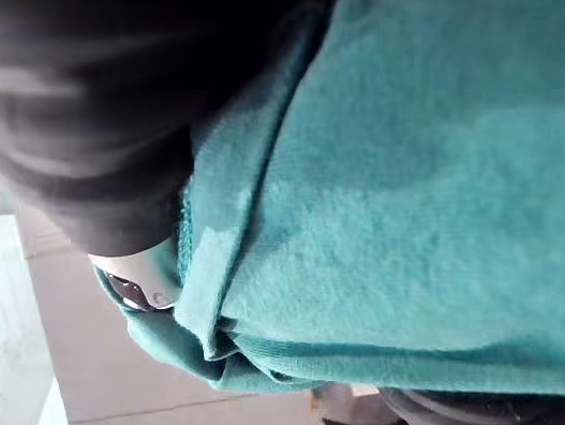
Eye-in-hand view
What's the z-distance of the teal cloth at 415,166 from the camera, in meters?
Around 0.053 meters
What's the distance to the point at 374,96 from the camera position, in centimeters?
Around 4.8 centimeters
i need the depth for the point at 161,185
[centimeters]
Around 6.8 centimeters
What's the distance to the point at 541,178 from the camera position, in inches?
Around 2.3 inches
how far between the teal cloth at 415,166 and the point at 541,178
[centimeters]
Around 2.4 centimeters
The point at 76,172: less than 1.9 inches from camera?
No
